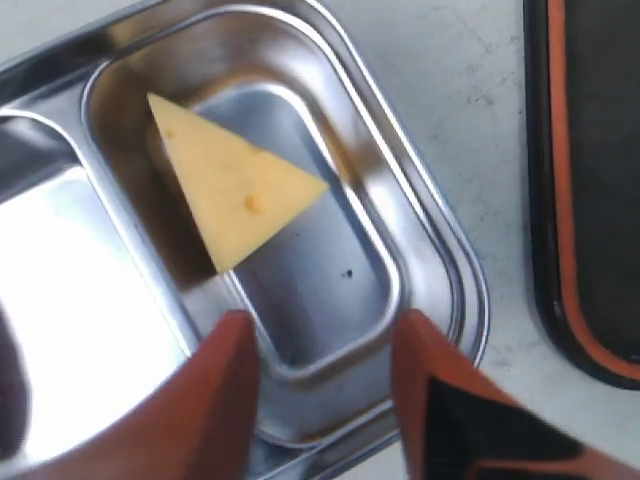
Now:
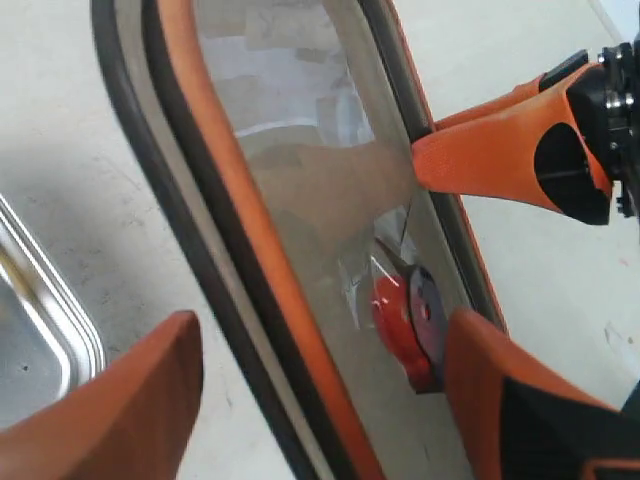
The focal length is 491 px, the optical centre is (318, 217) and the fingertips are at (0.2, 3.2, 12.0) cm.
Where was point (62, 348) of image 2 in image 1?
[388, 254]
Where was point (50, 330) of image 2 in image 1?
[375, 228]
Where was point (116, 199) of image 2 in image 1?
[459, 66]
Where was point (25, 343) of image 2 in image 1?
[346, 240]
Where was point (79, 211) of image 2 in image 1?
[412, 80]
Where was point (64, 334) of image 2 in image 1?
[392, 237]
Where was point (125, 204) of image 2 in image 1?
[471, 74]
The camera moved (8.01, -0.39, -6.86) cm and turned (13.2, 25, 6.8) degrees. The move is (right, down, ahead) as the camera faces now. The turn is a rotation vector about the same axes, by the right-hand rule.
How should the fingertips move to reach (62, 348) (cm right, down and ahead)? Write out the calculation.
In image 1: (388, 254)
Lens distortion: small
Without the rotation = (388, 254) rotated by (-13.2, -25, -6.8) degrees = (178, 381)
Shift in x = 178 − 62 = 116 px
Pixels from centre = 178 − 318 = -140 px
Depth = (focal length × move right − pixels from centre × move ahead) ÷ shift = (491 × 8.01 − (-140) × (-6.86)) ÷ 116 = (3932.91 − 960.4) ÷ 116 = 2972.51 ÷ 116 = 25.6 cm
Right of the camera ≈ -13.2 cm
Down from the camera ≈ 6.7 cm
From the fingertips = (right, down, depth) − fingertips = (-13.2, 6.7, 25.6) − (0.2, 3.2, 12.0) = (-13.4, 3.5, 13.6) cm
Between the fingers? no
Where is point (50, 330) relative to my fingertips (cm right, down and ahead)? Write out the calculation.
In image 1: (375, 228)
Lens distortion: small
Without the rotation = (375, 228) rotated by (-13.2, -25, -6.8) degrees = (161, 355)
Shift in x = 161 − 50 = 111 px
Pixels from centre = 161 − 318 = -157 px
Depth = (focal length × move right − pixels from centre × move ahead) ÷ shift = (491 × 8.01 − (-157) × (-6.86)) ÷ 111 = (3932.91 − 1077.02) ÷ 111 = 2855.89 ÷ 111 = 25.7 cm
Right of the camera ≈ -13.9 cm
Down from the camera ≈ 5.8 cm
From the fingertips = (right, down, depth) − fingertips = (-13.9, 5.8, 25.7) − (0.2, 3.2, 12.0) = (-14.1, 2.6, 13.7) cm
Between the fingers? no
